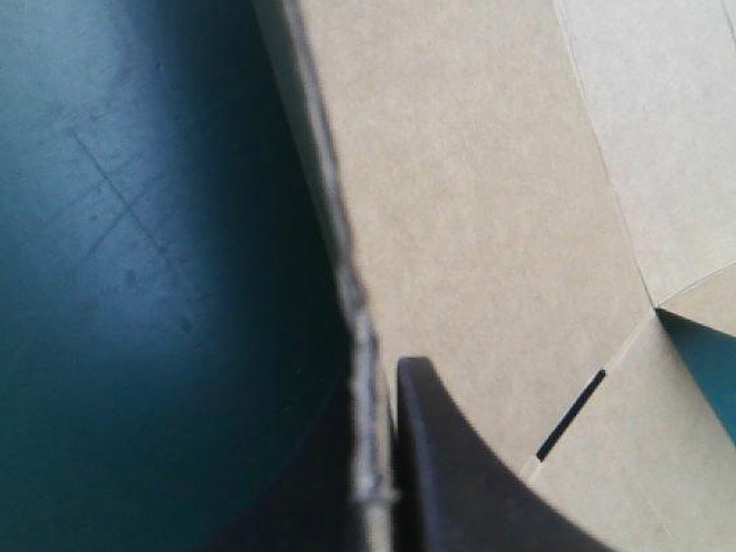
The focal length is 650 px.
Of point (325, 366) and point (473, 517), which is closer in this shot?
point (473, 517)

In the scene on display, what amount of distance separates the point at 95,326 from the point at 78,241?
3.2 cm

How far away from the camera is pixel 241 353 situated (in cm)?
25.3

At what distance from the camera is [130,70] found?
0.252 m

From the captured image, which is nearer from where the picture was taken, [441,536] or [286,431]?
[441,536]

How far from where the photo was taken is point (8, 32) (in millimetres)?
243

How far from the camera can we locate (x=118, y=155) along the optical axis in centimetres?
24.8

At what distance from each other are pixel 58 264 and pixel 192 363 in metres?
0.059

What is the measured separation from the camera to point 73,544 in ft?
0.764

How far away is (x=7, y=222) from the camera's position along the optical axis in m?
0.237

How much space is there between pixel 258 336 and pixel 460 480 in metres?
0.184

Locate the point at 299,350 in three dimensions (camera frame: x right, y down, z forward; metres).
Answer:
(-0.027, 0.029, 0.258)

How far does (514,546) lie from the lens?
65mm

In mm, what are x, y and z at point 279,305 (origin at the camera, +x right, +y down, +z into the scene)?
(-35, 12, 258)

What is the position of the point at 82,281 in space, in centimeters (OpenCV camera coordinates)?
(-10.3, 0.2, 24.1)

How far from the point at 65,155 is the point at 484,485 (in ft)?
0.717

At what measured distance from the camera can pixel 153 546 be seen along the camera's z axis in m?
0.239

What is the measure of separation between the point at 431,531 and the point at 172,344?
0.195 m

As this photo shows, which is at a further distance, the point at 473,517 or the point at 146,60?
the point at 146,60

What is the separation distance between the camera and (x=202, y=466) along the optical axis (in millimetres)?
245

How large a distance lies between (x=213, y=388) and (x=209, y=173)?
8.2 centimetres
